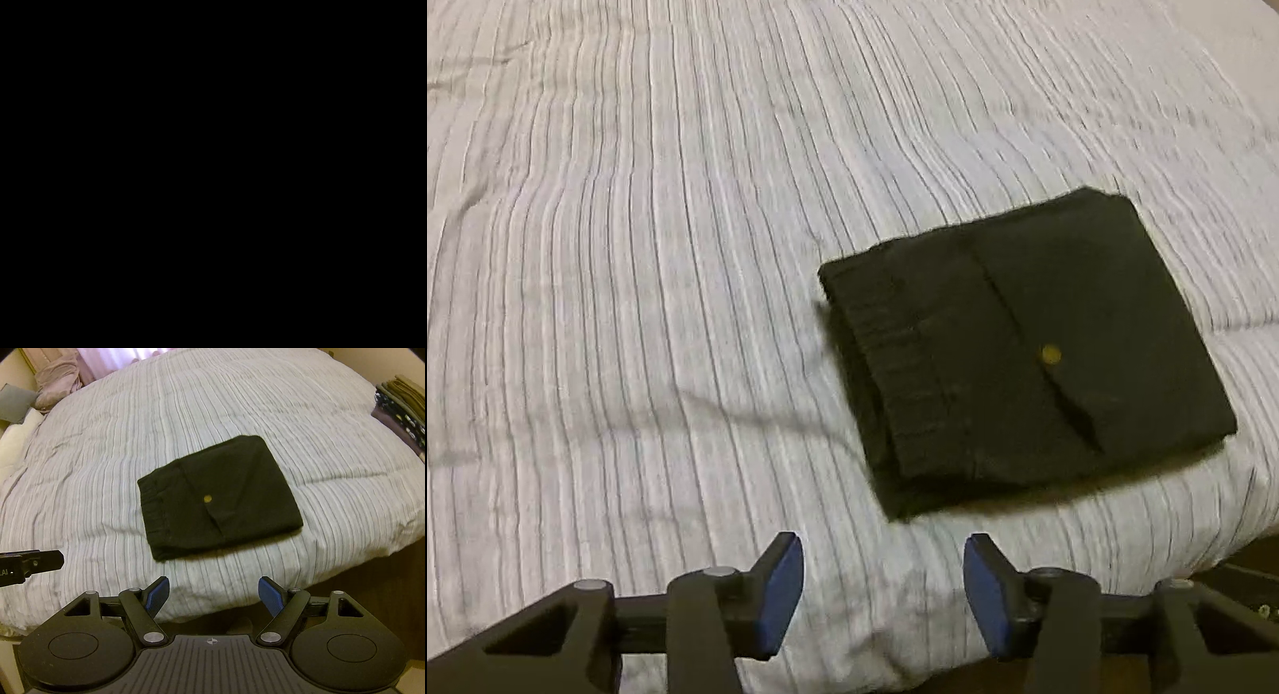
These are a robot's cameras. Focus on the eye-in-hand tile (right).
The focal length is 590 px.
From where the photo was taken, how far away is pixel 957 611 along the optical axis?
1.254ft

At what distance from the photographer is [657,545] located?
0.38 metres

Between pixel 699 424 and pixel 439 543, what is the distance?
0.23m

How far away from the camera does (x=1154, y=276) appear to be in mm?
499

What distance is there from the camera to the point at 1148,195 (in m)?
0.60

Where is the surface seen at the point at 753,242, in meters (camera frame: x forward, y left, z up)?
(0.507, 0.086, 0.091)

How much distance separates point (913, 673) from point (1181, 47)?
0.99 m

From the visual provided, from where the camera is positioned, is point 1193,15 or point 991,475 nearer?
point 991,475

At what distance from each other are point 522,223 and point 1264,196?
0.87m

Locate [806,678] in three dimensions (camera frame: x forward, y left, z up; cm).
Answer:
(36.7, 3.5, -22.8)

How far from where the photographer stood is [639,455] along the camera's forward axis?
16.20 inches

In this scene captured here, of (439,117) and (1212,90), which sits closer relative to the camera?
(439,117)

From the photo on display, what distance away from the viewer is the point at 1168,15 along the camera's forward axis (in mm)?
847

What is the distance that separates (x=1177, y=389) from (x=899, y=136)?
0.38m

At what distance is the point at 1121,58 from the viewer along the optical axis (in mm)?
740

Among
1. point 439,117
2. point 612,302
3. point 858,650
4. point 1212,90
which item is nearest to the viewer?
point 858,650

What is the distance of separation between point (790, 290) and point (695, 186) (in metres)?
0.15

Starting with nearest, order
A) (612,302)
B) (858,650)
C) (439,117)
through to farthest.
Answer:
1. (858,650)
2. (612,302)
3. (439,117)

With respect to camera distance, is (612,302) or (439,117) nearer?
(612,302)

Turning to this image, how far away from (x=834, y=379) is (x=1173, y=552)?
31.0 centimetres

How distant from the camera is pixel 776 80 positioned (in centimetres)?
64.7

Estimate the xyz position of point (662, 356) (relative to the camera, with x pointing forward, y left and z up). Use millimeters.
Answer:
(443, 147, -5)

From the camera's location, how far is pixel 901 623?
0.38m
